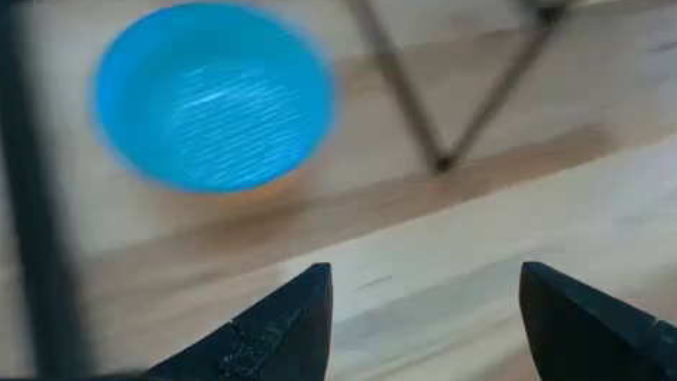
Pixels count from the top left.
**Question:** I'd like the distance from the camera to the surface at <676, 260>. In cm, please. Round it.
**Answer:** 32 cm.

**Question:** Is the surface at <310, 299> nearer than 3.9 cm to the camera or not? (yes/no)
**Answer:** No.

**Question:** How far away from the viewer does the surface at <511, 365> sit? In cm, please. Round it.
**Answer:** 28 cm.

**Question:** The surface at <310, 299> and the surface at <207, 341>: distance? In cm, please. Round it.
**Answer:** 2 cm.

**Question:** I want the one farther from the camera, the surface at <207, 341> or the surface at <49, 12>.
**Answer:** The surface at <49, 12>.

